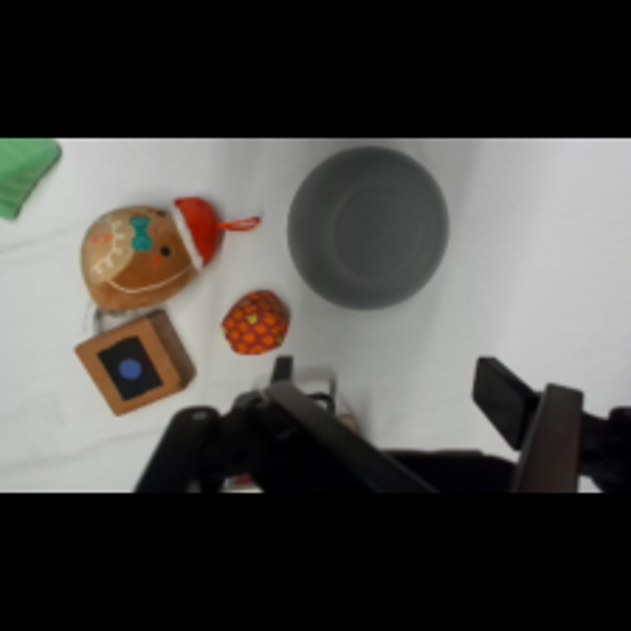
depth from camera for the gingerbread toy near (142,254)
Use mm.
299mm

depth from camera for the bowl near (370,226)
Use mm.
320mm

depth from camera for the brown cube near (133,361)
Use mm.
362mm

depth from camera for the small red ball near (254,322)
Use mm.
344mm

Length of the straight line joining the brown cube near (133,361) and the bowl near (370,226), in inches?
11in

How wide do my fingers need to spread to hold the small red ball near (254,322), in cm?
7cm

